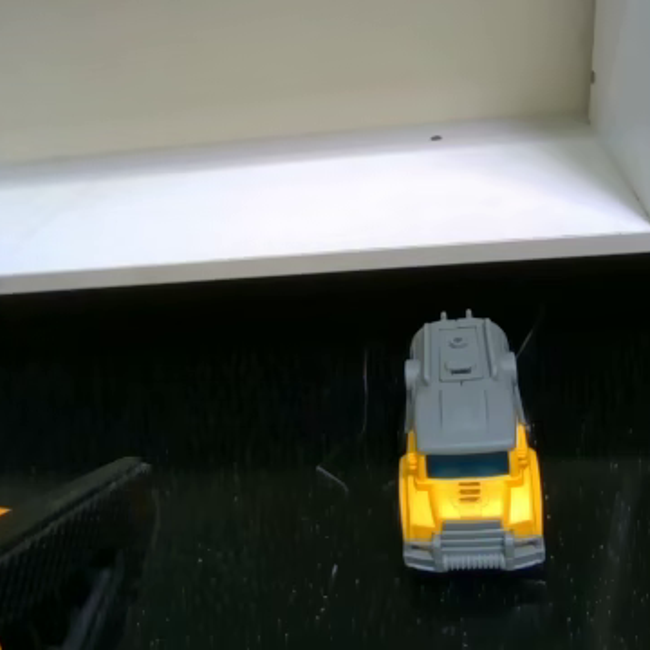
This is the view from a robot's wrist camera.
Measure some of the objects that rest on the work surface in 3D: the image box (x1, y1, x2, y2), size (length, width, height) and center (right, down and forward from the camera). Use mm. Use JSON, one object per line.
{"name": "yellow gray toy truck", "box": [399, 312, 545, 572], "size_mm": [97, 55, 70], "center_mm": [61, 57, 250]}

